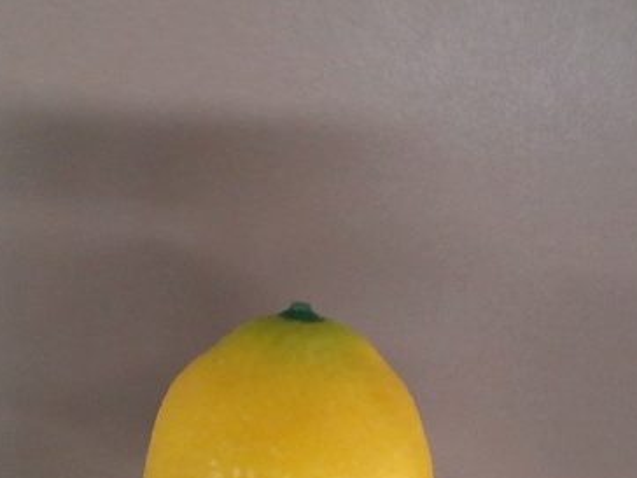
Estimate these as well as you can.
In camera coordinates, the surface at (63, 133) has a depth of 10.0 inches.
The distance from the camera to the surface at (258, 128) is 9.9 inches.
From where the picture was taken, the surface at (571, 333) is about 10.3 inches away.
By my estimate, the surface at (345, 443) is 4.6 inches from the camera.
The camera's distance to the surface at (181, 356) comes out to 10.6 inches.
